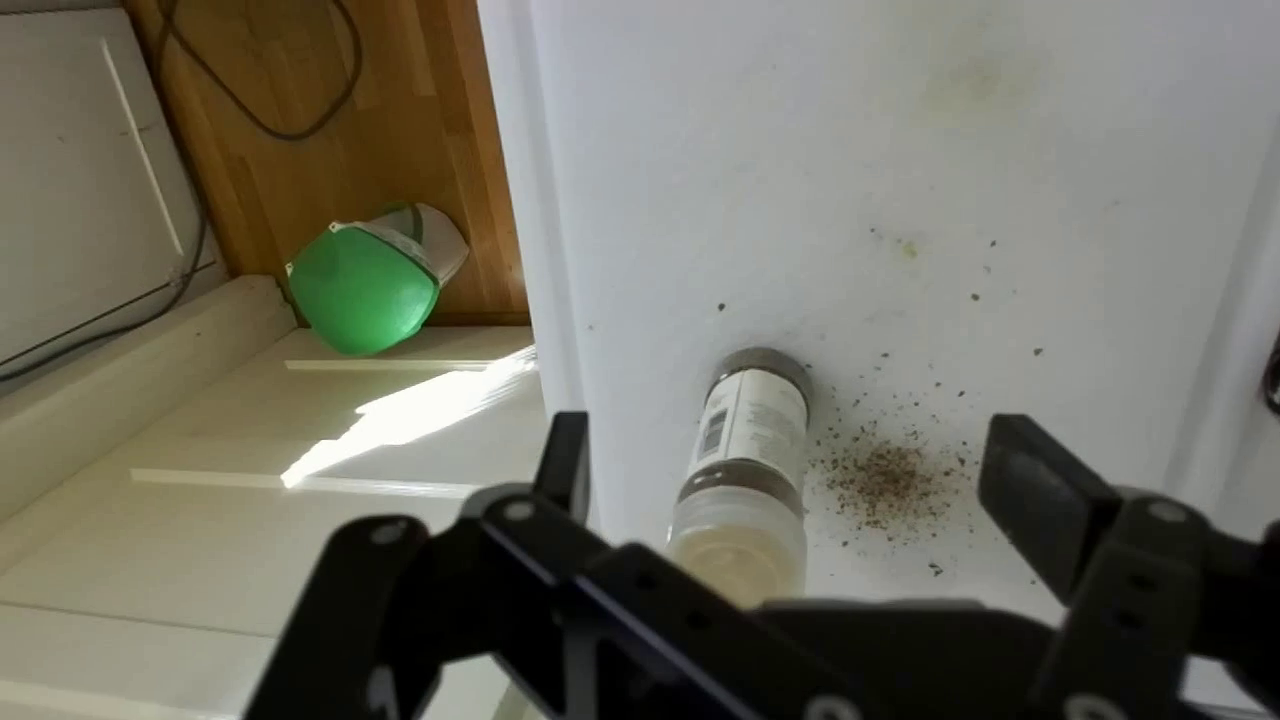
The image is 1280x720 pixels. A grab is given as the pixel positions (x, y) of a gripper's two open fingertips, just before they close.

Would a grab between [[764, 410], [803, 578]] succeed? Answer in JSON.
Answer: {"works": true}

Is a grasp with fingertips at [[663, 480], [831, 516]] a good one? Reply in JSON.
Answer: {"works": true}

